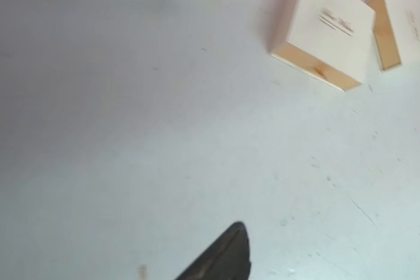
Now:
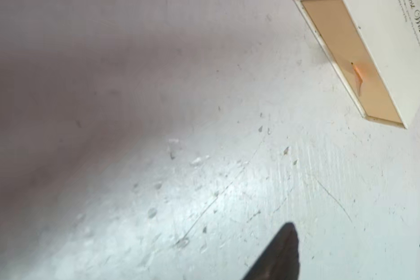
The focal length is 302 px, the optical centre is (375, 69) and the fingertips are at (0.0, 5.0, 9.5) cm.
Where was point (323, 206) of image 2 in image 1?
[353, 214]
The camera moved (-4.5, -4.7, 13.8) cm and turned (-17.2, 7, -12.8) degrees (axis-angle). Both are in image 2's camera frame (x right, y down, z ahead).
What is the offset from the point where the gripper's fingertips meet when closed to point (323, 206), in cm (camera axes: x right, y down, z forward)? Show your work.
In image 1: (353, 214)
Lens distortion: small
Without the rotation = (353, 214) rotated by (17.2, -7, 12.8) degrees = (299, 105)
Disparity in y = 105 - 206 = -101 px
Pixels from centre = 105 - 69 = 36 px
Depth = (focal length * move down - pixels from centre * move ahead) / disparity = (302 * (-4.7) - 36 * 13.8) / (-101) = (-1419.4 - 496.8) / (-101) = -1916.2 / (-101) = 19.0 cm
Right of the camera ≈ -3.3 cm
Down from the camera ≈ 8.1 cm
From the fingertips = (right, down, depth) - fingertips = (-3.3, 8.1, 19.0) - (0.0, 5.0, 9.5) = (-3.3, 3.1, 9.5) cm
Between the fingers? no
